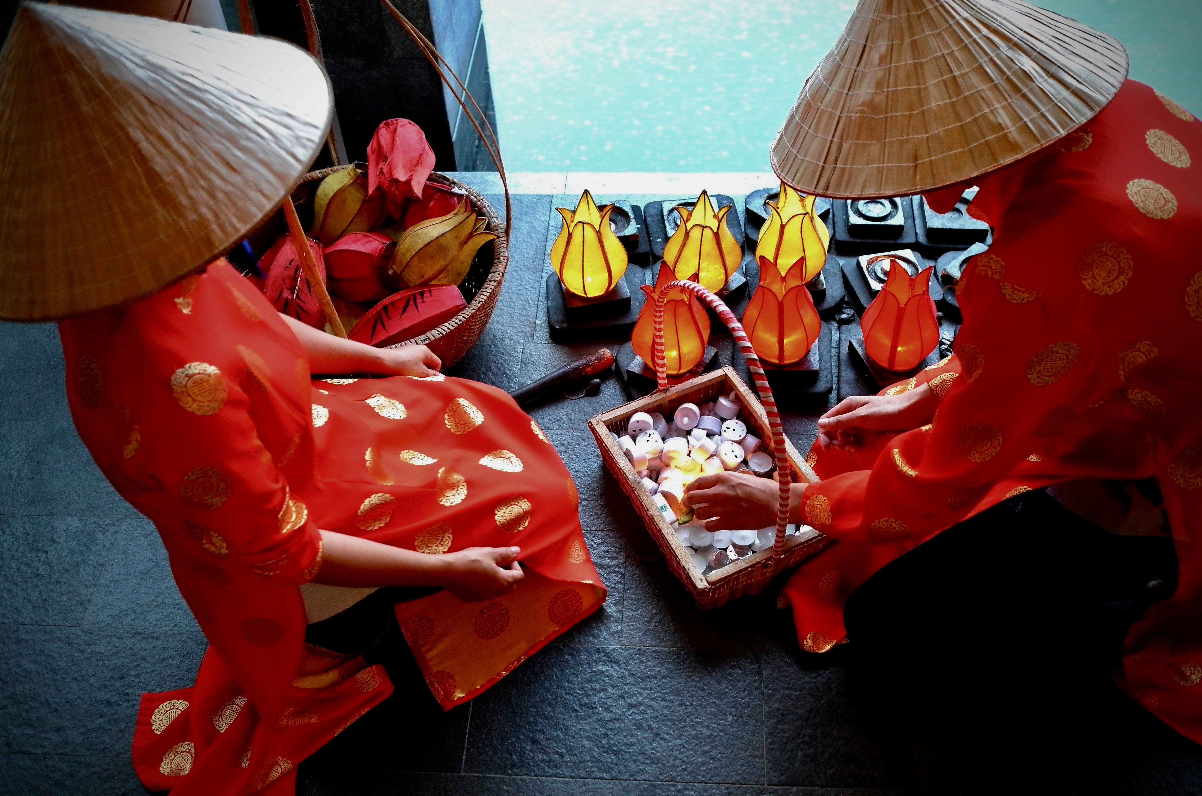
<question>What is the distance between the camera and the glowing lantern at pixel (675, 326)?
A: 1.64 m B: 0.82 m</question>
<answer>A</answer>
<question>Along the viewing direction, how far away is the round woven basket at pixel (471, 284)?
A: 1.09 m B: 1.83 m C: 5.21 m D: 3.09 m</question>
<answer>B</answer>
<question>Distance from the glowing lantern at pixel (675, 326) to the folded red lotus lantern at pixel (408, 314)?
A: 0.27 m B: 0.18 m C: 0.61 m D: 0.41 m</question>
<answer>D</answer>
